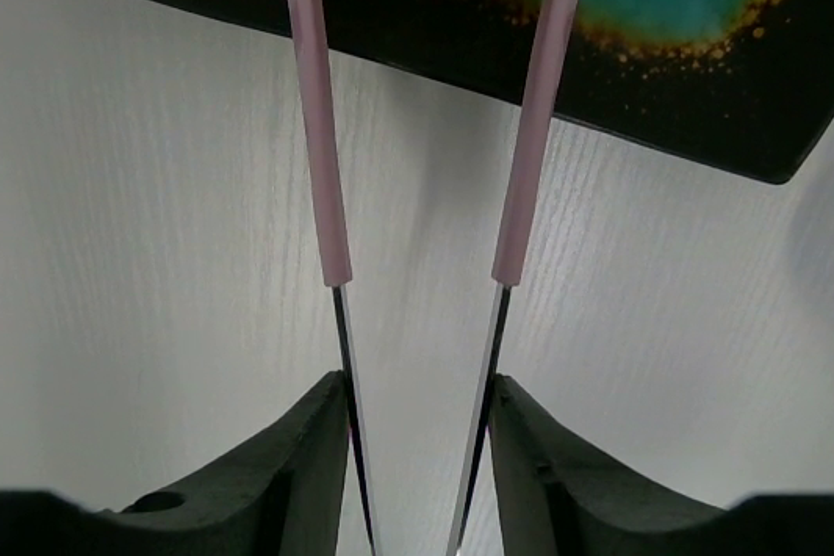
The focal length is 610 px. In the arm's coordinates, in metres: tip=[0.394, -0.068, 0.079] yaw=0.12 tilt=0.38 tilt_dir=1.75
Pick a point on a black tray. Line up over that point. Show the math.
Black tray: pixel (679, 102)
Where the gripper would land: (430, 276)
Offset right in the image ≈ 0.064 m
Offset up in the image ≈ 0.063 m
Image right, in the arm's axes = (cos(yaw), sin(yaw)) = (cos(0.12), sin(0.12)) = (0.993, 0.120)
Image up, in the arm's axes = (-sin(yaw), cos(yaw)) = (-0.120, 0.993)
Move = offset right × image right + offset up × image up = 0.064 × (0.993, 0.120) + 0.063 × (-0.120, 0.993) = (0.056, 0.070) m
Target = tip + move = (0.394, -0.068) + (0.056, 0.070) = (0.450, 0.002) m
Distance to move = √(0.056² + 0.070²) = 0.090 m
Lined up already (within 0.02 m)? 0.090 ≥ 0.02, so no
